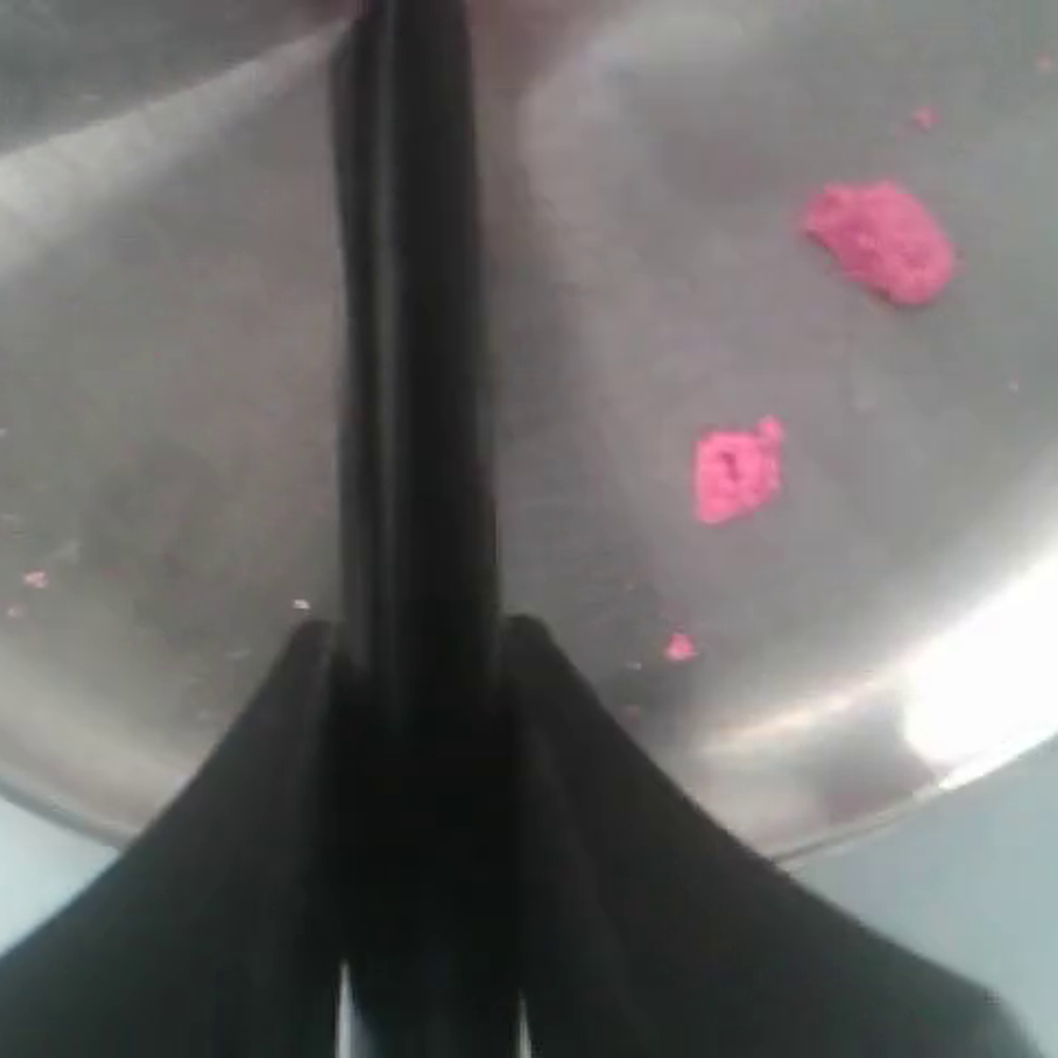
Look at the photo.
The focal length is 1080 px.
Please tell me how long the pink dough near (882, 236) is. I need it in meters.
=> 0.020 m
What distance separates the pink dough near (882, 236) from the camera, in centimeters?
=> 14.2 cm
